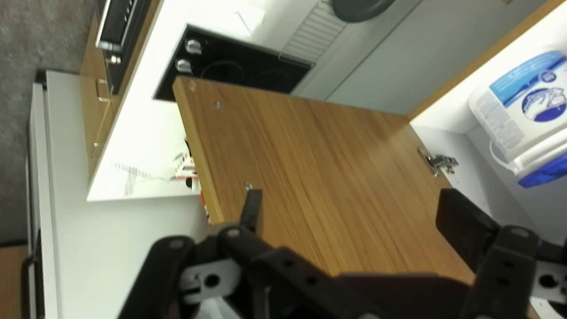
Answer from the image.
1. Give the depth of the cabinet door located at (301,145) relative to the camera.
37.4 centimetres
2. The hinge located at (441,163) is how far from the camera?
55.8 centimetres
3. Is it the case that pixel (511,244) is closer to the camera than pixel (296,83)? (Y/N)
Y
